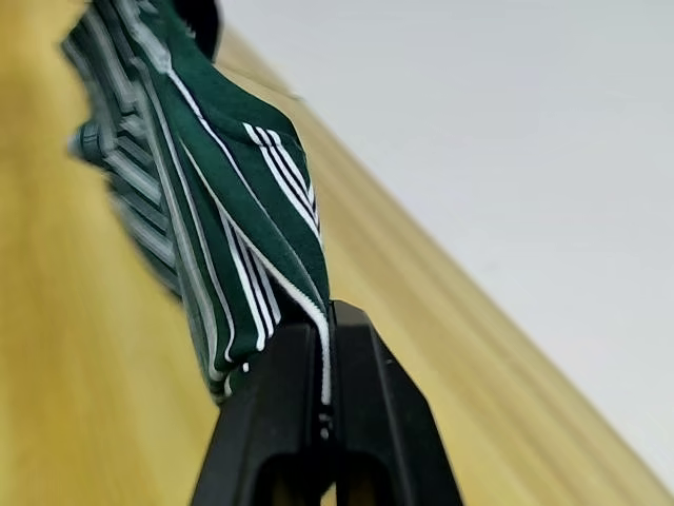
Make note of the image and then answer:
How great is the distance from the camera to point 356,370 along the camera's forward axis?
0.214ft

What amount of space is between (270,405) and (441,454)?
0.033m

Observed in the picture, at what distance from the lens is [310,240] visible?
0.106 m

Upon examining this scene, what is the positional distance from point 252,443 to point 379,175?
2.145ft

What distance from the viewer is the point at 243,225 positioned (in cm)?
10.0

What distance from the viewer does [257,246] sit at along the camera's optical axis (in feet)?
0.320

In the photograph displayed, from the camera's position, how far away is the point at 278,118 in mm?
142

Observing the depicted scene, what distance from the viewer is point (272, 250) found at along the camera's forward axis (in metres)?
0.096

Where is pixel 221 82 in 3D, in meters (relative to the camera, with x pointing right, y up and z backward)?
(-0.048, 0.079, -0.134)

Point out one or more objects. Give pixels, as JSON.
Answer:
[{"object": "T-shirt", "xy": [211, 200]}]

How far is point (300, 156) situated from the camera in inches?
5.54

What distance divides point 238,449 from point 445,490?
0.114ft

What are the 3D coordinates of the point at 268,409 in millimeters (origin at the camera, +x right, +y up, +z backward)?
(-13, -27, -62)

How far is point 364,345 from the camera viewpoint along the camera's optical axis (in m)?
0.069
